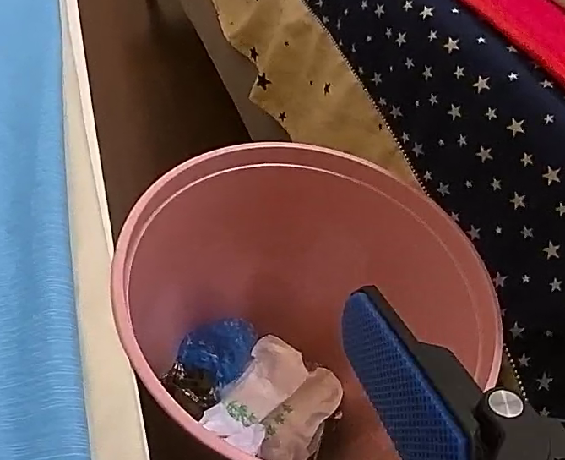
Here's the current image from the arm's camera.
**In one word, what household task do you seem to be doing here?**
Cleaning

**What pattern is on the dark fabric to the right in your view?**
The dark fabric has a pattern of light-coloured stars.

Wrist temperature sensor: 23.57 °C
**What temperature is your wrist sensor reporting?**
My wrist sensor is reporting 23.57 °C.

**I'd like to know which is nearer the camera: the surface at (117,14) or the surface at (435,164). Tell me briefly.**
The surface at (435,164) is closer to the camera.

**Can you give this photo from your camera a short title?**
Gripper over a pink bin

